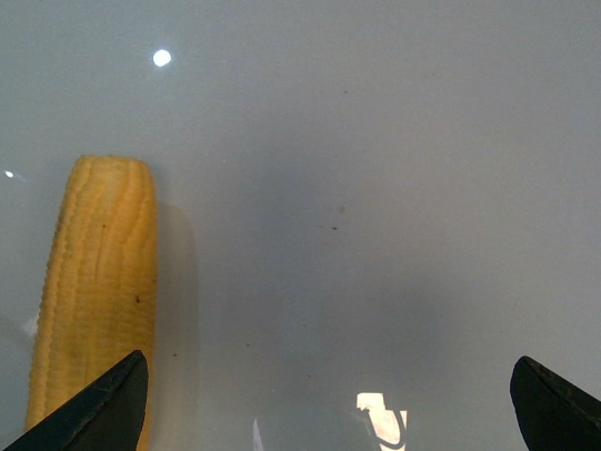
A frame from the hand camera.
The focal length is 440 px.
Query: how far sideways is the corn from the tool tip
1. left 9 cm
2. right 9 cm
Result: 1. left 9 cm
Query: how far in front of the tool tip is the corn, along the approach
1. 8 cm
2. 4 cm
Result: 1. 8 cm
